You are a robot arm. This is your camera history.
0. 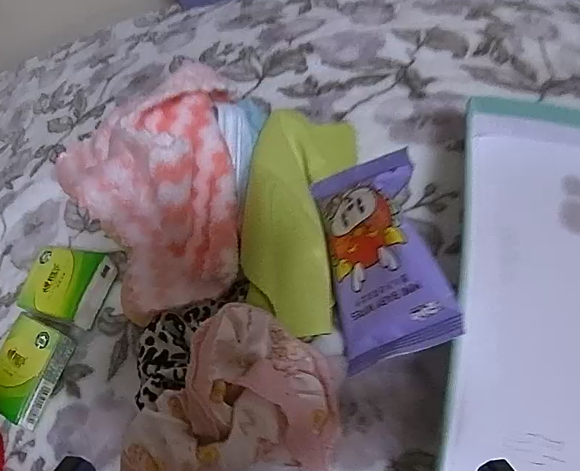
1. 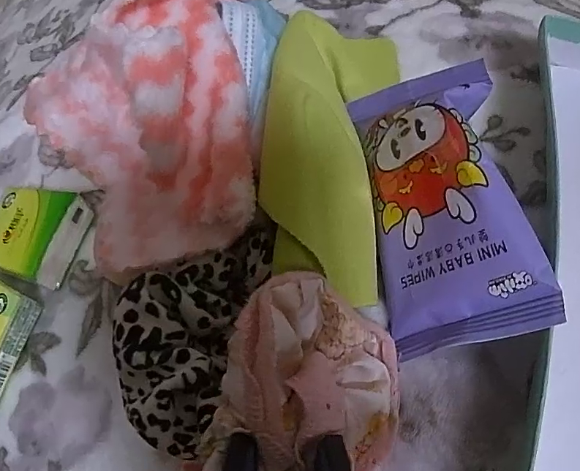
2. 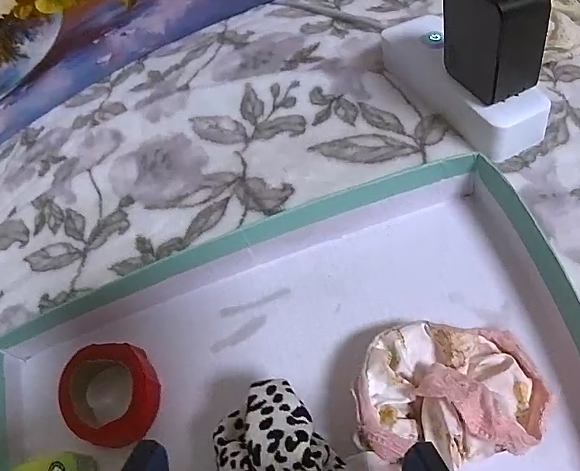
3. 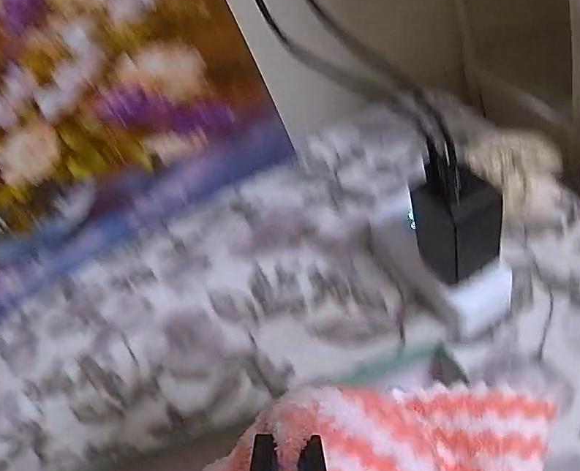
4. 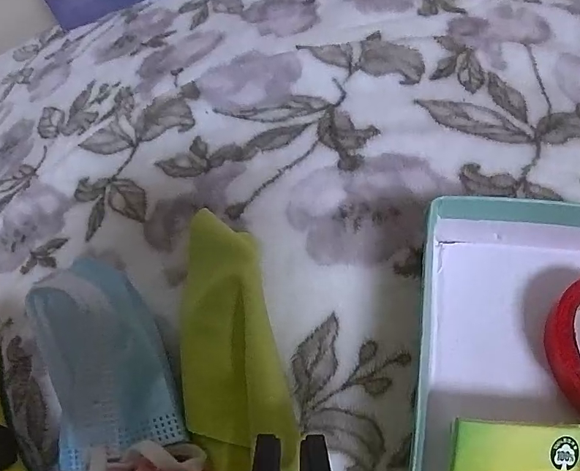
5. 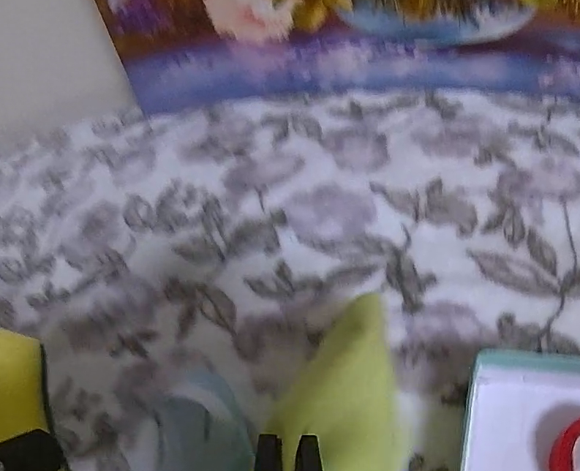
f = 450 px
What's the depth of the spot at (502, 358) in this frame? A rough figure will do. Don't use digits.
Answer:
eight inches
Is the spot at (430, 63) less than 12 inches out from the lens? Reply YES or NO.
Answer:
NO
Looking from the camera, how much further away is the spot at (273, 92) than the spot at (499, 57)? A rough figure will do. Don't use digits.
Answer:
three inches
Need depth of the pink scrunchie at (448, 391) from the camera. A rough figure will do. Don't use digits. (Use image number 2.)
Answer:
six inches
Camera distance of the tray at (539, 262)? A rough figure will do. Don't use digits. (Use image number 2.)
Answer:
seven inches
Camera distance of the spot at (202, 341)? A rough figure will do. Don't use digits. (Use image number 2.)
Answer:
nine inches
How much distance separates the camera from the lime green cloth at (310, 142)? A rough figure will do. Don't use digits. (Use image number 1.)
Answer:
six inches
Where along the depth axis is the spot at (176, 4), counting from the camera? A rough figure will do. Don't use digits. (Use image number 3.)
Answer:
fifteen inches
